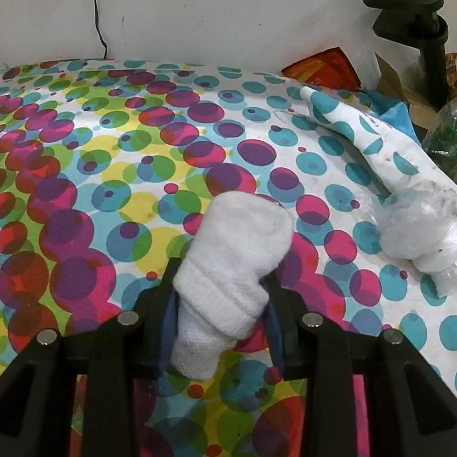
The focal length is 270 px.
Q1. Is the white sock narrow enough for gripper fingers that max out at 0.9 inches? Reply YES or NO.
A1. NO.

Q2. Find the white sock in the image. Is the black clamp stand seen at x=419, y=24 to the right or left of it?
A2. Right.

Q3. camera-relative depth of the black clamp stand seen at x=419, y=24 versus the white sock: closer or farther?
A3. Farther.

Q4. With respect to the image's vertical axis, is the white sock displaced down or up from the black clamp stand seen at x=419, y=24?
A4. Down.

